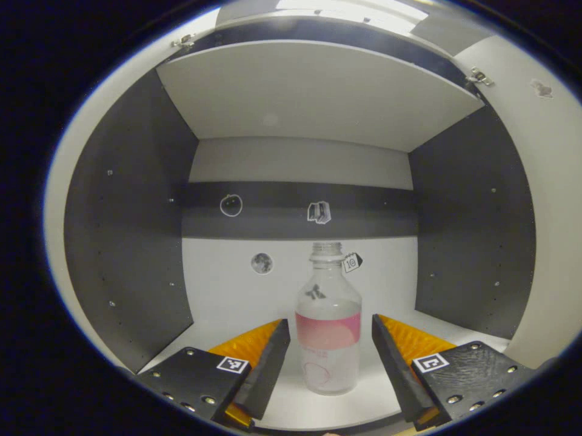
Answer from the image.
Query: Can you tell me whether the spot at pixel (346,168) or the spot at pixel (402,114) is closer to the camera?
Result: It's the spot at pixel (402,114).
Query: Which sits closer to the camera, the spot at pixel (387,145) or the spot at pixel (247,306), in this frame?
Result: That would be the spot at pixel (247,306).
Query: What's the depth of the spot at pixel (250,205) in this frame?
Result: The depth is 36.3 cm.
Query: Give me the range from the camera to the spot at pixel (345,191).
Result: Around 38.1 cm.
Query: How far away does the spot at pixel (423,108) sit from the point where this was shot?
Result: It's 23.2 cm away.
